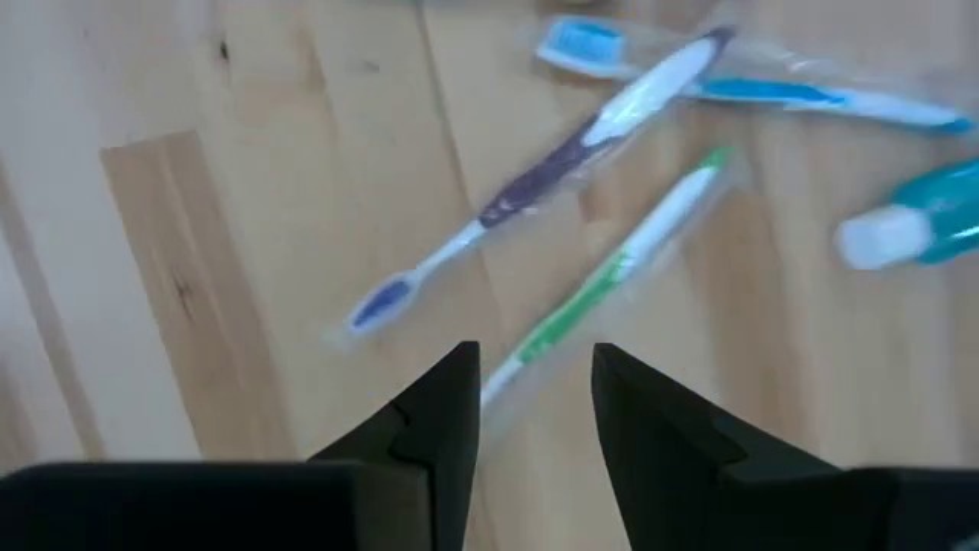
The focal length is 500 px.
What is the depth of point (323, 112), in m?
0.19
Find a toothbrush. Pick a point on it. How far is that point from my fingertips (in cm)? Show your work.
Where the fingertips would meet: pixel (537, 362), depth ≈ 10.9 cm
Toothbrush: pixel (658, 86), depth ≈ 19.8 cm
Ahead = object depth - fingertip depth = 19.8 - 10.9 = 8.9 cm
Right of the fingertips ≈ 5.7 cm
Down from the fingertips ≈ -9.5 cm
Total distance = √(ahead² + right² + down²) = √(8.9² + 5.7² + (-9.5)²) = 14.2 cm
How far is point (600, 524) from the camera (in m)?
0.22
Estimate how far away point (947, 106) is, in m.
0.21
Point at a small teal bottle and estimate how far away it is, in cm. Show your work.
Pixel: (923, 228)
Opposite edges: (902, 186), (931, 263)
Apparent size = √((931 - 902)² + (263 - 186)²) = 82 px
Actual size ≈ 3.3 cm
Depth = focal length × actual size / apparent size = 500 × 3.3 / 82 = 20.1 cm
